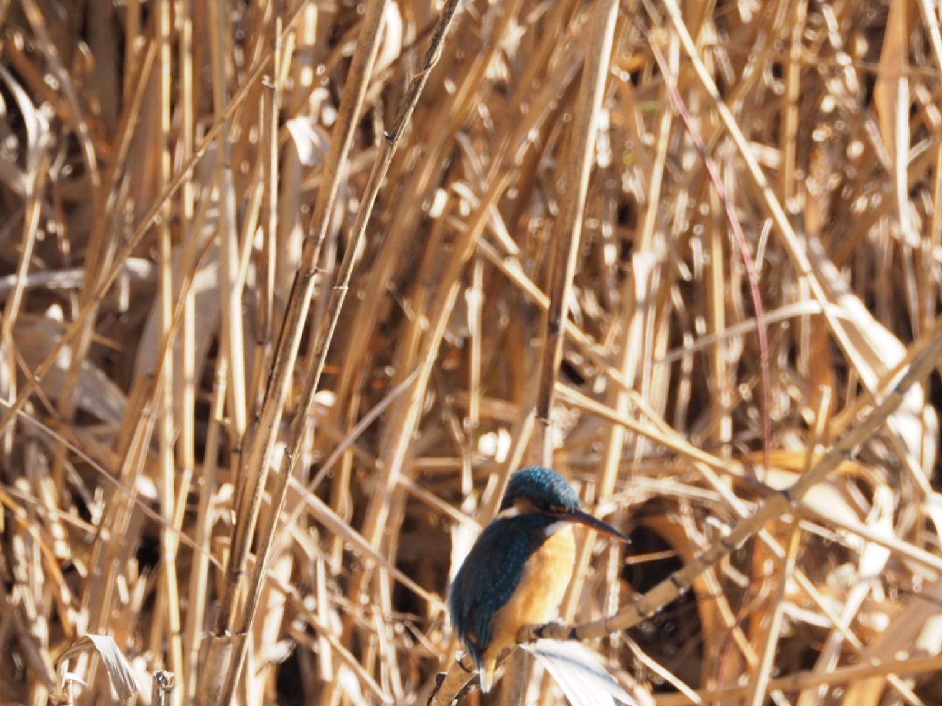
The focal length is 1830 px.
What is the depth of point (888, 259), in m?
1.455
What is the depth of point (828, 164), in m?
1.465
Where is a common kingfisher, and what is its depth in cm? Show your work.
Position in the image: (519, 567)
Edges: (478, 682), (562, 478)
Span in pixels = √((562 − 478)² + (682 − 478)²) = 221 px
Actual span ≈ 13.5 cm
Distance = focal length × actual span ÷ span in pixels = 1830 × 13.5 ÷ 221 = 111.8 cm
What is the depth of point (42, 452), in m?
1.263
